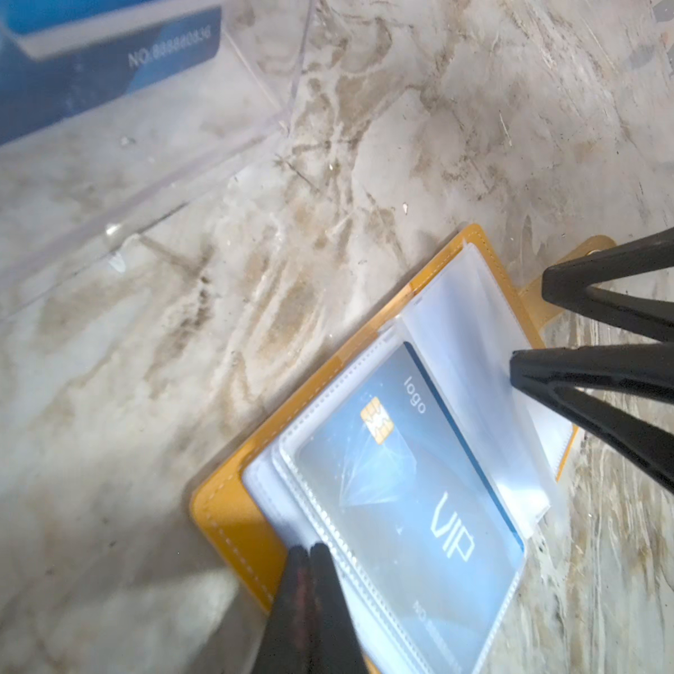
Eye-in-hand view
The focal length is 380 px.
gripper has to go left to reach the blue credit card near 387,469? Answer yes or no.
No
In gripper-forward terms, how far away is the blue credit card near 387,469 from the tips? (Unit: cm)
About 2.2 centimeters
